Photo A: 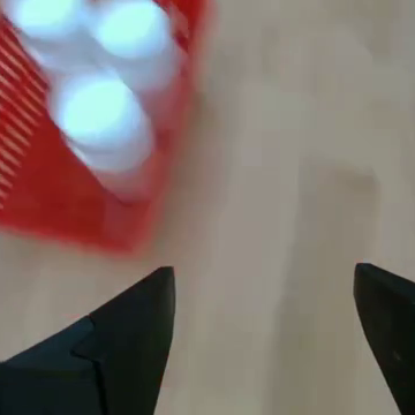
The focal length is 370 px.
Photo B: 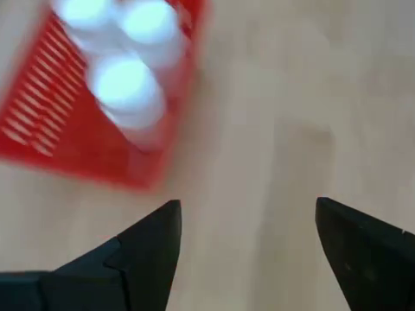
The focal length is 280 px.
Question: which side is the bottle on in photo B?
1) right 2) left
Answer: 2

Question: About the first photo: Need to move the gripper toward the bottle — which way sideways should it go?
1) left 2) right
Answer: 1

